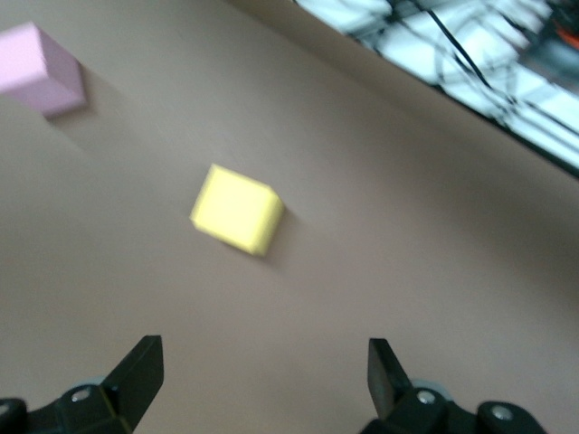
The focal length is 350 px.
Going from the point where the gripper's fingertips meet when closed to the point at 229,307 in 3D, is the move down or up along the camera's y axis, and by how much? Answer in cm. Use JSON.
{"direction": "down", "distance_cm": 3.9}

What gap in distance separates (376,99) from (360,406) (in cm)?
33.3

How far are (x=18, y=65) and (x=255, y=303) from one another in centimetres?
36.2

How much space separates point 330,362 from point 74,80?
445 millimetres

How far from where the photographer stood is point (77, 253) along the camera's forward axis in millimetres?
410

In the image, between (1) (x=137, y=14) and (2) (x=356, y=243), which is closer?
(2) (x=356, y=243)

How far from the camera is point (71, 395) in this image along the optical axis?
103 millimetres

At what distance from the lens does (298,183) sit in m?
0.393

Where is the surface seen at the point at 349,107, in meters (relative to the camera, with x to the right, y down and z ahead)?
(0.066, -0.127, 0.398)

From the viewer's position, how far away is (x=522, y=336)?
0.353 meters

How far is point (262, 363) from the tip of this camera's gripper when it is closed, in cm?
23.2

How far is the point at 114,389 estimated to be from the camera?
113mm

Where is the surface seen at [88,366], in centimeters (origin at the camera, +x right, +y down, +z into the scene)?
(-23.0, 16.8, 39.3)

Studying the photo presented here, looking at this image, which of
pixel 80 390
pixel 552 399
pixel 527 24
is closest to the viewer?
pixel 80 390

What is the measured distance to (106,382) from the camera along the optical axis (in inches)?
4.51

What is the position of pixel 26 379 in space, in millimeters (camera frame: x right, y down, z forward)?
(-304, 185, 398)

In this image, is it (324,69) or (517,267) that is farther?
(324,69)

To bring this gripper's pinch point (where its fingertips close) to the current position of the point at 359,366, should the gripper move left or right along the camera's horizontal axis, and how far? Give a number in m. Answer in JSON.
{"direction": "right", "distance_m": 0.082}

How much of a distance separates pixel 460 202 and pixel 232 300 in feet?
0.879

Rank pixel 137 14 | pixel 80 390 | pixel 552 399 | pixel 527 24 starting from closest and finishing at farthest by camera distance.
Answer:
1. pixel 80 390
2. pixel 552 399
3. pixel 527 24
4. pixel 137 14

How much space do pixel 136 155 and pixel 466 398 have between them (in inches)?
17.72

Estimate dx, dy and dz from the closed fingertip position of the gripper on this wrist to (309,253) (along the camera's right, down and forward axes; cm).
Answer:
(3.0, -2.1, 21.9)

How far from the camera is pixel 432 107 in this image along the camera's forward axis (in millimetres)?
387

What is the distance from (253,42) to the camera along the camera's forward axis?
0.419m

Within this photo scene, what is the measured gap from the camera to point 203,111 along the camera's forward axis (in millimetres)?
415

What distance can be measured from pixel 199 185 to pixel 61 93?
7.59 inches

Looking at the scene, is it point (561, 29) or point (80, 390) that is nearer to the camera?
point (80, 390)
